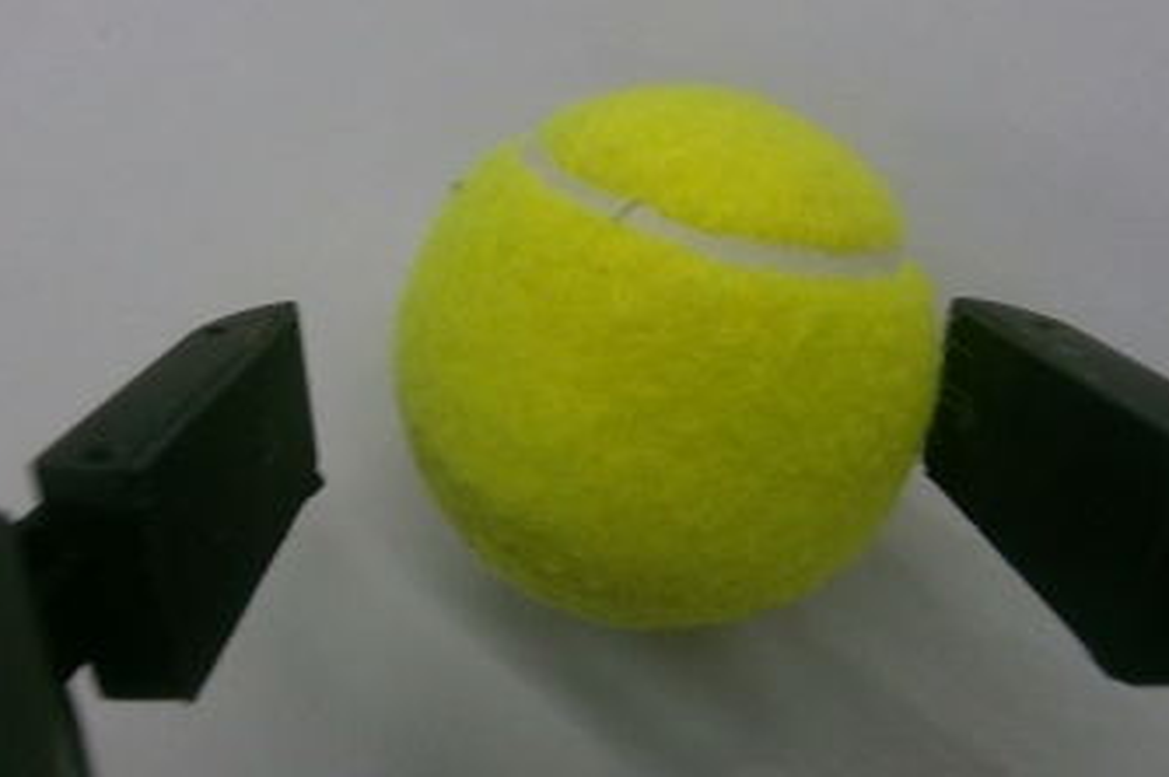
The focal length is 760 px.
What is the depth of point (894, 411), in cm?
7.6
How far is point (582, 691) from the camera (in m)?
0.115
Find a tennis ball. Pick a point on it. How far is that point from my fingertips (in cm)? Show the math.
Where the fingertips would meet: at (625, 400), depth ≈ 11.2 cm
Tennis ball: at (666, 351), depth ≈ 7.8 cm
Forward = object depth - fingertip depth = 7.8 - 11.2 = -3.4 cm
Right of the fingertips ≈ 0.1 cm
Down from the fingertips ≈ -0.7 cm
Total distance = sqrt(forward^2 + right^2 + down^2) = sqrt((-3.4)^2 + 0.1^2 + (-0.7)^2) = 3.5 cm
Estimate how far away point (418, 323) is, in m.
0.082
